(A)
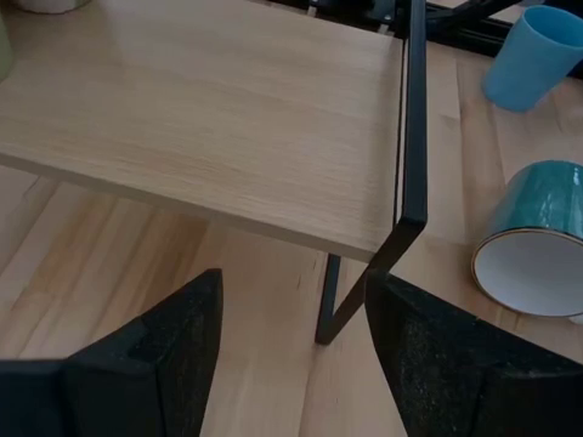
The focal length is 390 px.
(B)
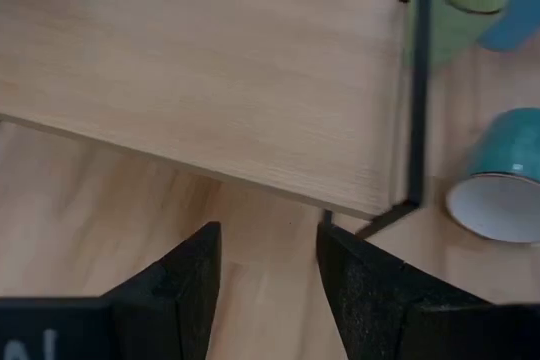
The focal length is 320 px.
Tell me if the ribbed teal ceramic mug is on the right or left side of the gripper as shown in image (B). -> right
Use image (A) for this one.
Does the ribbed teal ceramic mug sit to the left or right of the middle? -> right
